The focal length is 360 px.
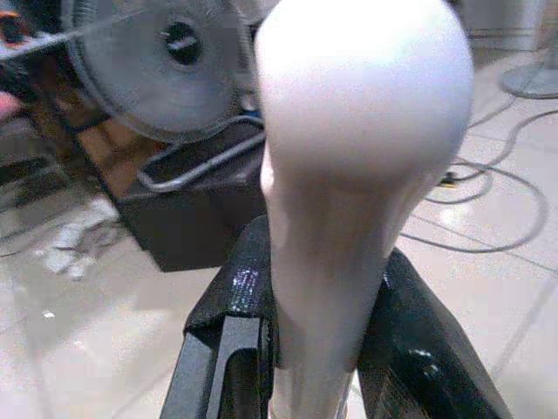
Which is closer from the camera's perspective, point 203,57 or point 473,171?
point 203,57

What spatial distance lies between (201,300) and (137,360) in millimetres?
928

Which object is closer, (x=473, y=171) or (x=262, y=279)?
(x=262, y=279)

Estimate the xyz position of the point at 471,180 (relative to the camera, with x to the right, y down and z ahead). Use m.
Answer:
(0.595, -0.095, 1.115)

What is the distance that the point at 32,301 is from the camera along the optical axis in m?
1.071

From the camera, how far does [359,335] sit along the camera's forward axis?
2.63 inches

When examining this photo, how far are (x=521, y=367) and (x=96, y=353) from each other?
957 millimetres

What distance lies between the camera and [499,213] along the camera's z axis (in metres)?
0.990

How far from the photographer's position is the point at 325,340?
2.55 inches

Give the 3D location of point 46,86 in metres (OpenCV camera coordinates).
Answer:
(-0.595, -0.313, 0.895)

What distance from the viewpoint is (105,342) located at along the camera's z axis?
2.987ft

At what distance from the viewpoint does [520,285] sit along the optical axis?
0.820 metres

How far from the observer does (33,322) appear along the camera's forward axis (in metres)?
1.006

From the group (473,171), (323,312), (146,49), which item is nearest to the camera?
(323,312)

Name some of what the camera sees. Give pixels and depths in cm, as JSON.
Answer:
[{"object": "fan", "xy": [160, 65], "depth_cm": 79.2}, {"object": "rounded white broom handle", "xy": [353, 167], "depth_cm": 5.5}]

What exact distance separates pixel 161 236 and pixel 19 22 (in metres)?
0.684

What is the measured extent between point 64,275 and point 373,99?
1321mm

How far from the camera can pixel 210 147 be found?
986 millimetres
